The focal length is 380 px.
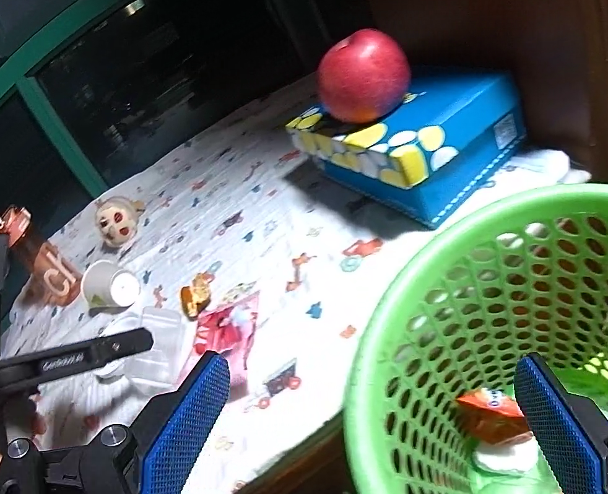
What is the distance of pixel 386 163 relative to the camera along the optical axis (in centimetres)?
29.2

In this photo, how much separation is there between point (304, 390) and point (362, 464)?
0.376 ft

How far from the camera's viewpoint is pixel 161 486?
0.067 m

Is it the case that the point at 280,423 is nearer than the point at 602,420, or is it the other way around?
the point at 602,420

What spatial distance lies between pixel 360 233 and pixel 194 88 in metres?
0.653

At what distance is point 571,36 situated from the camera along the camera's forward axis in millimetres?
213

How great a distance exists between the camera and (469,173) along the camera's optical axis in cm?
31.9

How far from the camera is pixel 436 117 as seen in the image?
11.27 inches

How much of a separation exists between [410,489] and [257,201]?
42.7 centimetres

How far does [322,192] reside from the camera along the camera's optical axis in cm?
46.6

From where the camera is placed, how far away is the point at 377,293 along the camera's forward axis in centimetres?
30.3

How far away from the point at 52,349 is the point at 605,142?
0.464 meters

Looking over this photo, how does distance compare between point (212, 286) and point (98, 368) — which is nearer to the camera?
point (98, 368)

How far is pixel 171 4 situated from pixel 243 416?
0.830 m

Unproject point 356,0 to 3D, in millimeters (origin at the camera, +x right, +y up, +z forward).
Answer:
(85, 495, 647)

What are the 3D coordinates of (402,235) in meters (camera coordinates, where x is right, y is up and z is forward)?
(0.089, 0.011, 0.336)

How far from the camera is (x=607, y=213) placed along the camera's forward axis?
0.201 meters

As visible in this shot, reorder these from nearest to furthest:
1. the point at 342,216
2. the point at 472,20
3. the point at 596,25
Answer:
the point at 596,25, the point at 472,20, the point at 342,216

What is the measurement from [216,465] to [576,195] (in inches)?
13.13

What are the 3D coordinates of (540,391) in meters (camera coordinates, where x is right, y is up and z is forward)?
(0.062, -0.040, 0.083)

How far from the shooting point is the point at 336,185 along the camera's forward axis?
463mm

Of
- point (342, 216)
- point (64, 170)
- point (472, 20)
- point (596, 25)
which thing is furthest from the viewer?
point (64, 170)

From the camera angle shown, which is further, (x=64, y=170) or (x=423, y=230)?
(x=64, y=170)
